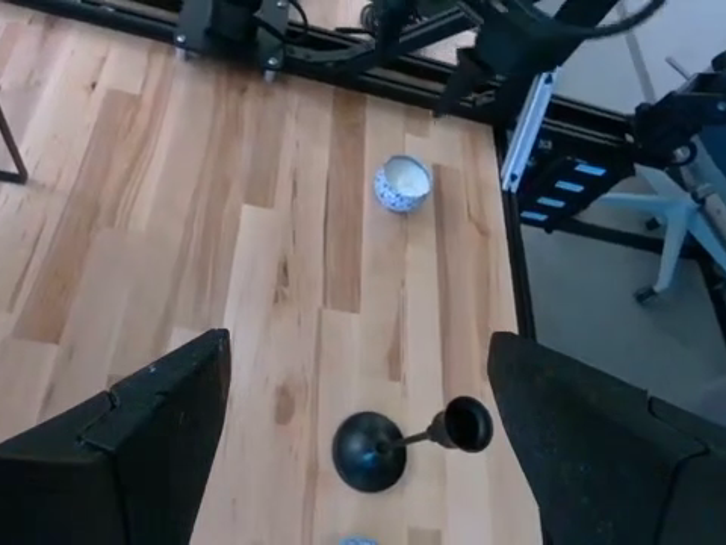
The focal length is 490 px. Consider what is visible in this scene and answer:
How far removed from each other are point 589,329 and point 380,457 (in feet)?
5.305

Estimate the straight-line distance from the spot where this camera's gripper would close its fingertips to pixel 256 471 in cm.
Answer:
34.2

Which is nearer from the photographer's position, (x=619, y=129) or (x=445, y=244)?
(x=445, y=244)

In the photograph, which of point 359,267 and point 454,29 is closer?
point 359,267

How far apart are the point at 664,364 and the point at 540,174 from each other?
4.792 ft

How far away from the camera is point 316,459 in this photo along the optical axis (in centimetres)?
42.6

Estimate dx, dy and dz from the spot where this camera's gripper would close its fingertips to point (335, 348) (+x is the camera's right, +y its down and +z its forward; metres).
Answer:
(-0.028, 0.054, 0.368)

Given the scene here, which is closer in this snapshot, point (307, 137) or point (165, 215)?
point (165, 215)

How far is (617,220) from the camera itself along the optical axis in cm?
215.2

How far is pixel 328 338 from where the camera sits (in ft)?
1.576

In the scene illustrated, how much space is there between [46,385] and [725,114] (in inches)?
33.50

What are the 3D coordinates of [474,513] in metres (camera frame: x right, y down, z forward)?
(0.101, 0.221, 0.454)

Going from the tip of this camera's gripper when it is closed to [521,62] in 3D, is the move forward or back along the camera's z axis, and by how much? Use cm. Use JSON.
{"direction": "forward", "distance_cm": 23.4}

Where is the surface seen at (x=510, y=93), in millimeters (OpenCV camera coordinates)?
(191, -235, 661)

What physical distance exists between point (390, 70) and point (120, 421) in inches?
26.44

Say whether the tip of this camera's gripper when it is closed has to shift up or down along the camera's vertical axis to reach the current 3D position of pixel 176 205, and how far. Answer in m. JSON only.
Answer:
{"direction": "up", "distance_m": 0.089}

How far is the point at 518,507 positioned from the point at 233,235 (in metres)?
0.381

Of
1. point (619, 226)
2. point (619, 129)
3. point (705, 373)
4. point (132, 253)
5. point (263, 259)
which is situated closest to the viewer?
point (132, 253)

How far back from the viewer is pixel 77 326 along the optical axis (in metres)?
0.403

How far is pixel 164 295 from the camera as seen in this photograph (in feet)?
1.448

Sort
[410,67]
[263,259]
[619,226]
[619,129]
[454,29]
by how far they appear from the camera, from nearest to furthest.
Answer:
[263,259] < [454,29] < [410,67] < [619,129] < [619,226]

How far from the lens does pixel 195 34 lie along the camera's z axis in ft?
1.837

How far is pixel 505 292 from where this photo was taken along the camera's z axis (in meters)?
0.582

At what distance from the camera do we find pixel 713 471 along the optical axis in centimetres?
5.8

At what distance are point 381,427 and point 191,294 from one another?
0.215m

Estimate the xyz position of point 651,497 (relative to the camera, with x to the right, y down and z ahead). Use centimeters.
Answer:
(3.7, 2.9, 6.6)

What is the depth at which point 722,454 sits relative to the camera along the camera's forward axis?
62mm
